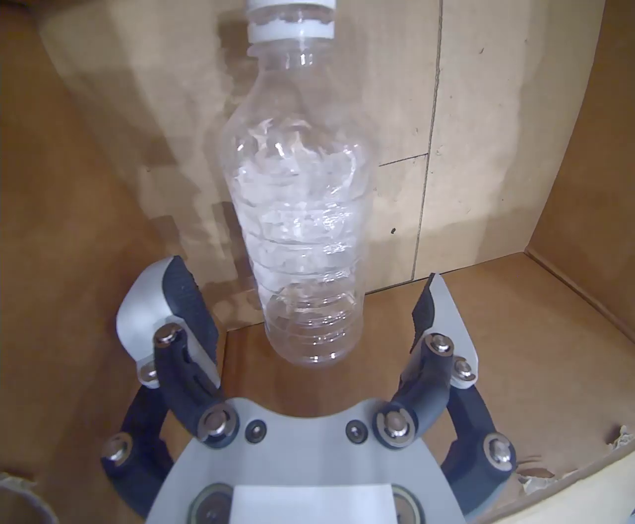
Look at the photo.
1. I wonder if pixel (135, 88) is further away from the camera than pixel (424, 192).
no
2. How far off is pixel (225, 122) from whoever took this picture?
roughly 0.121 meters
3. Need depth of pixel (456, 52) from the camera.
roughly 0.117 meters
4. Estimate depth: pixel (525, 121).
roughly 0.147 meters
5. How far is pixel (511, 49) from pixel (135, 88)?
roughly 0.202 meters
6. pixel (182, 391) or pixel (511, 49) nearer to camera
pixel (182, 391)
